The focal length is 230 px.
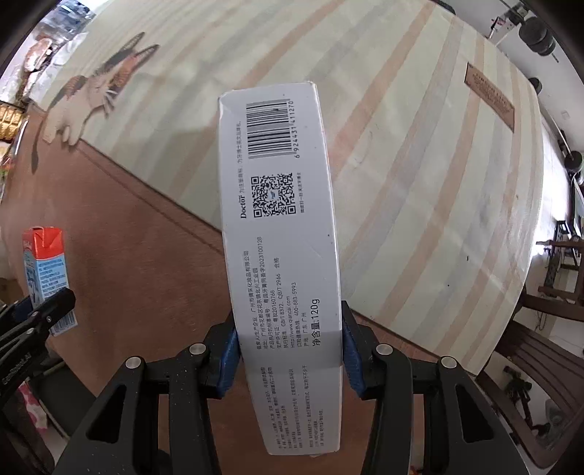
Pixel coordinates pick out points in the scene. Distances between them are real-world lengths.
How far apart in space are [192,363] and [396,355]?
70mm

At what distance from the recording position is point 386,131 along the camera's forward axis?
0.482 ft

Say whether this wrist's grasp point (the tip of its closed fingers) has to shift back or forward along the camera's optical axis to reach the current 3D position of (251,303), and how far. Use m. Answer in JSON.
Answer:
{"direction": "back", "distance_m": 0.040}

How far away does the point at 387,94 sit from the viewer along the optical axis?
143mm

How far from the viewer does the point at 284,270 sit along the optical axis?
3.49 inches

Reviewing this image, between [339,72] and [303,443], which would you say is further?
[339,72]

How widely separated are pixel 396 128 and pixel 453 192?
0.237 feet

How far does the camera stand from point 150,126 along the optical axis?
0.140 m

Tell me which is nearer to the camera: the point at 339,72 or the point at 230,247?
the point at 230,247

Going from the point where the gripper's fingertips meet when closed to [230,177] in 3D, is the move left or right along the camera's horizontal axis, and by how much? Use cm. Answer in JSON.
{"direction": "left", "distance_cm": 2.4}

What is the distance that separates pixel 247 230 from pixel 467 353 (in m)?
0.248

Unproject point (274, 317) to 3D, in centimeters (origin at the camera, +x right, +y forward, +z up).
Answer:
(-0.5, 8.9, -2.8)

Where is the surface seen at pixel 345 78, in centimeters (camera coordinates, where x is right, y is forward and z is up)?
(4.5, 13.7, 13.4)

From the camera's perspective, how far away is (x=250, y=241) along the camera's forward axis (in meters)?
0.088

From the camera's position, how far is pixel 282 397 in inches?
3.75

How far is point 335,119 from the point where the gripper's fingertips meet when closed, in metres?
0.137

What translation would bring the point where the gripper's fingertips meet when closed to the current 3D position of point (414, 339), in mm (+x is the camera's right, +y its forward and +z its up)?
(106, 31, -40)

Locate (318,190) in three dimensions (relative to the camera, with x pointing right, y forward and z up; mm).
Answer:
(12, 85, 23)

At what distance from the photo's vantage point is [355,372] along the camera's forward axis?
71 mm

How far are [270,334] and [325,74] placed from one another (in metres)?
0.181

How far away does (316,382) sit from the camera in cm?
9.4

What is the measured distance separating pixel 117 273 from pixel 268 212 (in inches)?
6.26

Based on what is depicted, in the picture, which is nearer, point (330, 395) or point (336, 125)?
point (330, 395)

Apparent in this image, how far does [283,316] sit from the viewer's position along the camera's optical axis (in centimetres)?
9.0

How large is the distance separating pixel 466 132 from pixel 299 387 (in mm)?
247
